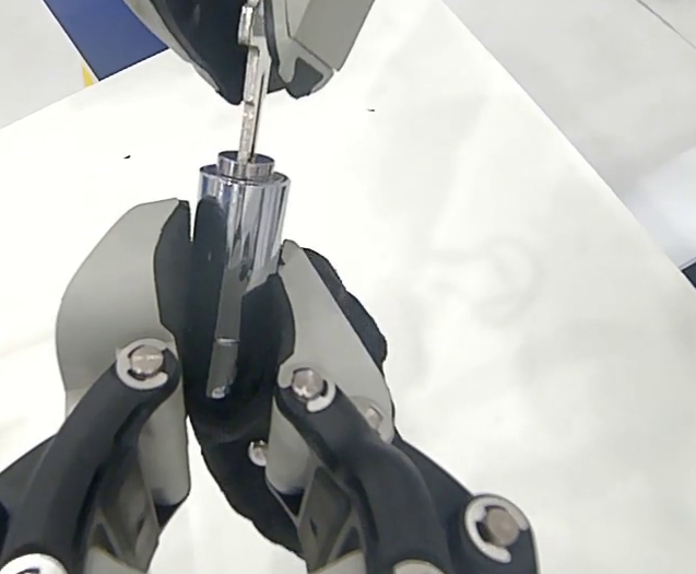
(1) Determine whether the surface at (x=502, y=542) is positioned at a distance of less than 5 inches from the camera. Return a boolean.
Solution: True
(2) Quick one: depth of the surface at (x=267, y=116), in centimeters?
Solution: 51.3 centimeters
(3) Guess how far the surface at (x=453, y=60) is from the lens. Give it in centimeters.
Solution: 51.0 centimeters
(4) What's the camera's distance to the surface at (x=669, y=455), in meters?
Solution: 0.347 meters
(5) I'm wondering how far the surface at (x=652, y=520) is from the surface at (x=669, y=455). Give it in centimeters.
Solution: 3.9 centimeters
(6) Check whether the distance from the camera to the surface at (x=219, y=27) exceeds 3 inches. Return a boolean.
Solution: True
